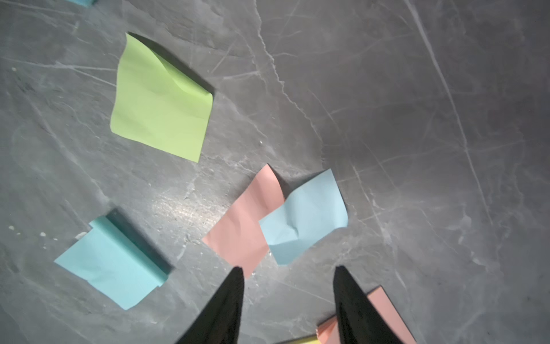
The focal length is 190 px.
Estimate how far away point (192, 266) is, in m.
0.18
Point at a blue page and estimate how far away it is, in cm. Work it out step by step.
Position in the image: (312, 213)
Endpoints: (267, 242), (340, 195)
Apparent span = sqrt((340 - 267)**2 + (242 - 195)**2) = 87 px
True span ~ 7.3 cm
Distance from the camera = focal length * true span / apparent span = 190 * 7.3 / 87 = 15.9 cm
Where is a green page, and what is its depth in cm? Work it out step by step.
Position in the image: (163, 106)
Endpoints: (117, 82), (209, 114)
Apparent span = sqrt((209 - 117)**2 + (114 - 82)**2) = 97 px
True span ~ 7.7 cm
Distance from the camera = focal length * true span / apparent span = 190 * 7.7 / 97 = 15.1 cm
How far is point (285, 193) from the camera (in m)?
0.17
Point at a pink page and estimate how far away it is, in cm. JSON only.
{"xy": [235, 239], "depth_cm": 15.7}
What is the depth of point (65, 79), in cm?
15.5
